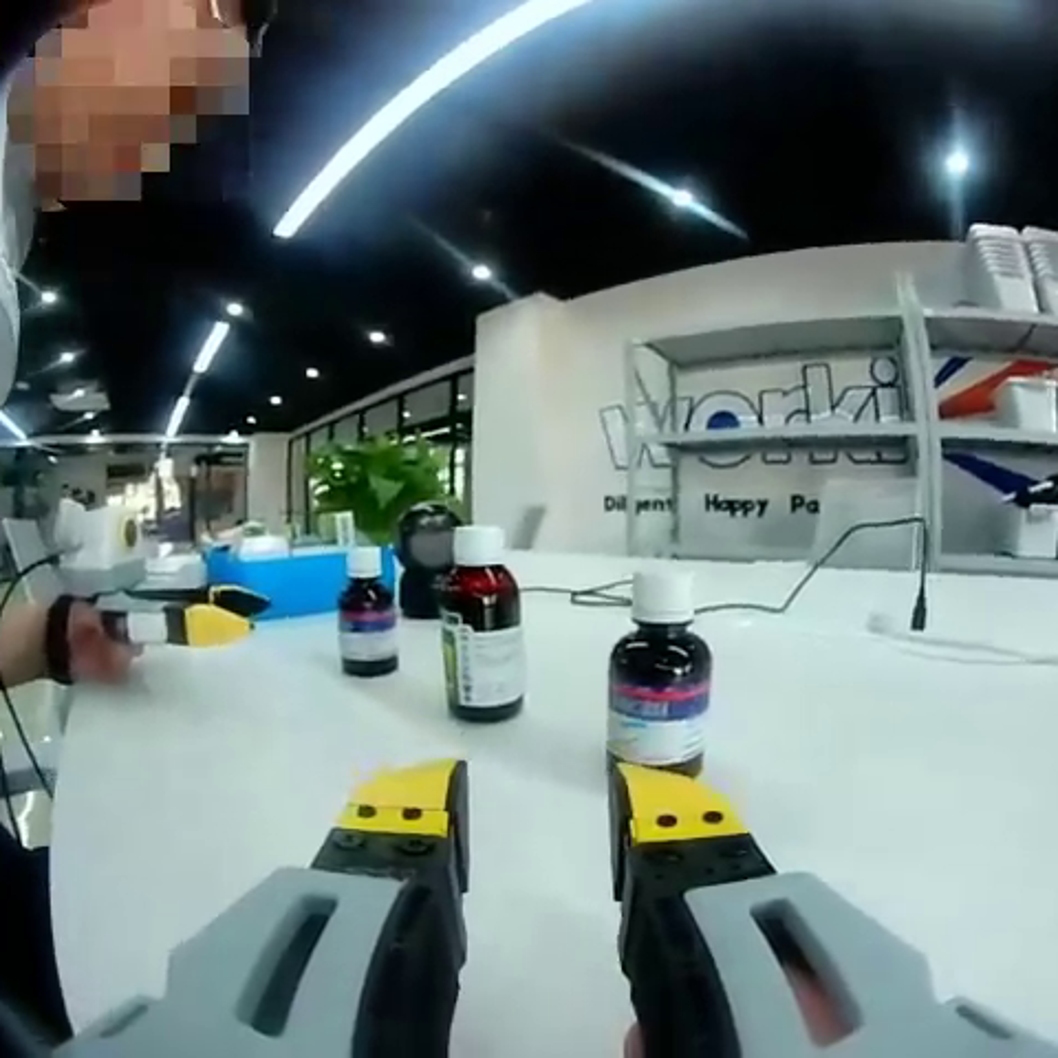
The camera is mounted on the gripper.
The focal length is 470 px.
- What is the real-world size of the bottle at pixel (479, 600) at its longest?
- 114 mm
- I'm about to grab the bottle at pixel (479, 600). How wide is it?
- 45 mm
